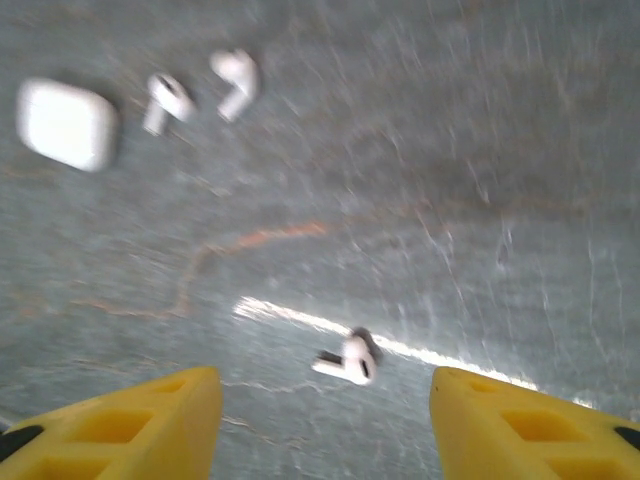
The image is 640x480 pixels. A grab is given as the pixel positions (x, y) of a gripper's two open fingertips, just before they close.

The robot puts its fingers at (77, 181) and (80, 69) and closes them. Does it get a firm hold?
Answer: Yes

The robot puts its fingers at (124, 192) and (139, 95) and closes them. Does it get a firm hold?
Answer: No

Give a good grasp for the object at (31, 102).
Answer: [[74, 180], [86, 70]]

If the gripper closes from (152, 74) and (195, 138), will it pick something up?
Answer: Yes

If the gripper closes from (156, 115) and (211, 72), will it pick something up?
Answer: No

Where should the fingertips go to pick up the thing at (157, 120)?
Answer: [[149, 70], [200, 141]]

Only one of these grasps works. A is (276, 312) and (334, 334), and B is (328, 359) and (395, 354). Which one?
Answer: B

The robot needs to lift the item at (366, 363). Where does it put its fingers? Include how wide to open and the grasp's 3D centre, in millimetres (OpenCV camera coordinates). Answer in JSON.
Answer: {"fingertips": [[325, 332], [398, 380]], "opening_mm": 42, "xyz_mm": [18, 59, 192]}

